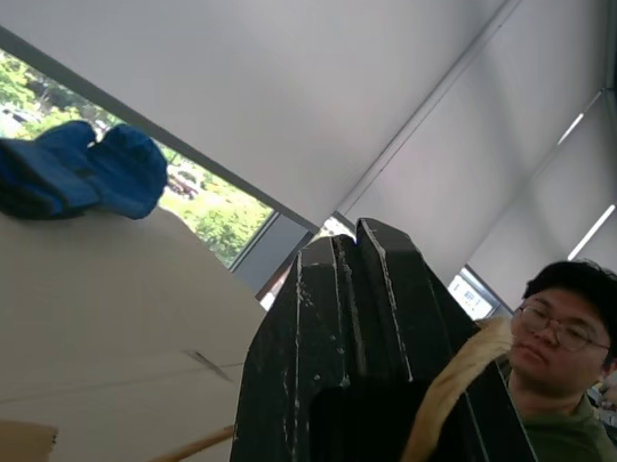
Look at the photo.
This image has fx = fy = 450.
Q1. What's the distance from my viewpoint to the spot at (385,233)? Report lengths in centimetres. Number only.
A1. 8.0

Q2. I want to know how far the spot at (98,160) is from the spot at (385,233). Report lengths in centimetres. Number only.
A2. 59.7

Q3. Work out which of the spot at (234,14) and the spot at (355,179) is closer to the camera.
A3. spot at (234,14)

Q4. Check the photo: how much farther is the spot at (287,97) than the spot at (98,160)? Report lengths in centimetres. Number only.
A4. 44.5

